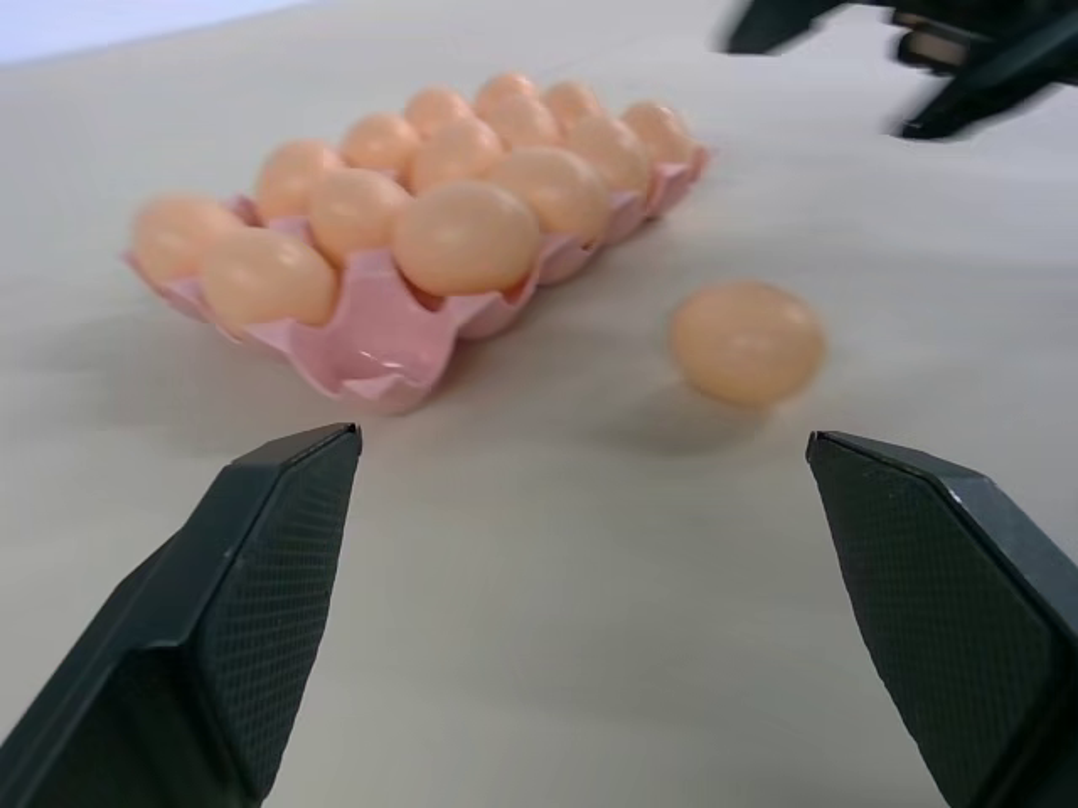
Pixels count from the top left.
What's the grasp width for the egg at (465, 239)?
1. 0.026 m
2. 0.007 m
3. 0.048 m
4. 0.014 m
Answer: 3
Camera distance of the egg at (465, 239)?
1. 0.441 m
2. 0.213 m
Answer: 2
